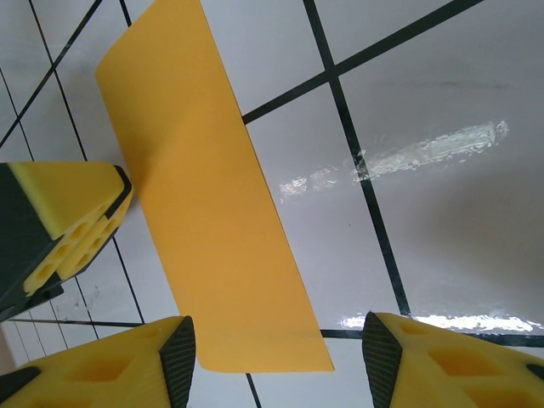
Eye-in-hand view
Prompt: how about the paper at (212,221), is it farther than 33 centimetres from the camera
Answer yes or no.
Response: no

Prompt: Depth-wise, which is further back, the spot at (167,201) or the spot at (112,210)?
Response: the spot at (167,201)

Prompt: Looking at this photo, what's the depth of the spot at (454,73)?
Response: approximately 9.7 centimetres

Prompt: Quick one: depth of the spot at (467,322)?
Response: approximately 11.1 centimetres

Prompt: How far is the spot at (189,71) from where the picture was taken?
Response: approximately 15.9 centimetres

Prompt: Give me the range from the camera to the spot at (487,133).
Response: approximately 9.5 centimetres

